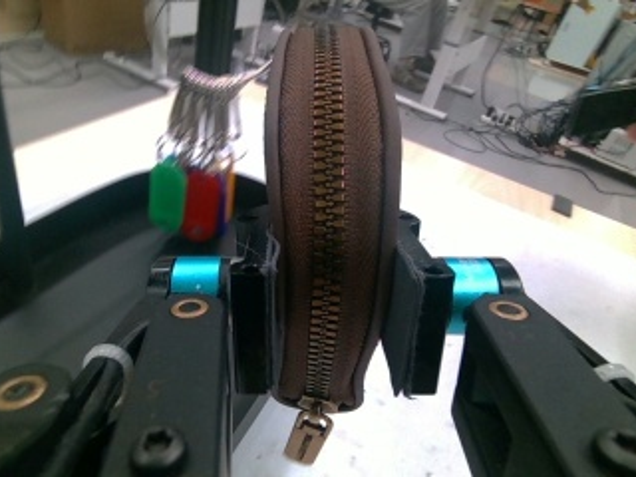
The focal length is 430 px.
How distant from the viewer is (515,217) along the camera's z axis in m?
0.418

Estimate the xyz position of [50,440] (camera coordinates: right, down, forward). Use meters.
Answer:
(-0.034, 0.025, 0.052)

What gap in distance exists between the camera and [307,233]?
0.087 meters

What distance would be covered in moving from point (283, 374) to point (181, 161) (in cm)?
17.2

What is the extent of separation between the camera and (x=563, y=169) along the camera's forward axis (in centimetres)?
239.2

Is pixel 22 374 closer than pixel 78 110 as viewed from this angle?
Yes

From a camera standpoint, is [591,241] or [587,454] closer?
[587,454]

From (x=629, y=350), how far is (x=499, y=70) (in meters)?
3.371

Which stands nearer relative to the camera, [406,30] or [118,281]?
[118,281]

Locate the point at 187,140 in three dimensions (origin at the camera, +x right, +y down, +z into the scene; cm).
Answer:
(-7.2, -5.4, 23.2)

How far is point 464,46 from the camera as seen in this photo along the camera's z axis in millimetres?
2543

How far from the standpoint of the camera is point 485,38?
2.745 metres

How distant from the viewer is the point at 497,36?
319.9 cm

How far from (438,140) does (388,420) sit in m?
2.252

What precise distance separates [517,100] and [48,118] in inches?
106.79

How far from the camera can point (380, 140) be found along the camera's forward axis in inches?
3.41

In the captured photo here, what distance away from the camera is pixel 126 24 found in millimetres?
2074
